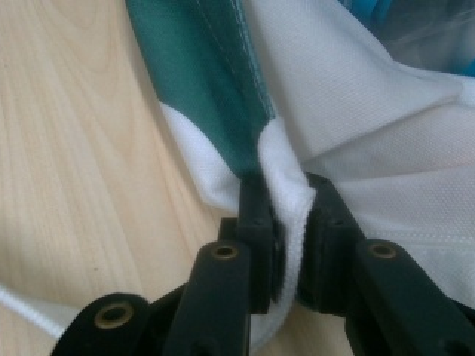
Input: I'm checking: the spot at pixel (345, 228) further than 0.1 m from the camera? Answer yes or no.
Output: no
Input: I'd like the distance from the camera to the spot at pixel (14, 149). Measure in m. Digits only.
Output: 0.144
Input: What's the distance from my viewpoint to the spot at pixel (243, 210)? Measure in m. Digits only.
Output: 0.082
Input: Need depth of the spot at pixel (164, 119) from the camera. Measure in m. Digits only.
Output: 0.142
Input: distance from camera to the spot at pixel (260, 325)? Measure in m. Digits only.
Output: 0.086
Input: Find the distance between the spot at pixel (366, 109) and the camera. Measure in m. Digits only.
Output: 0.096
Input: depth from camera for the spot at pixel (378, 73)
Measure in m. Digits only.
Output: 0.099
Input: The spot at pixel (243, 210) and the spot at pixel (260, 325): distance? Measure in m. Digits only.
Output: 0.032
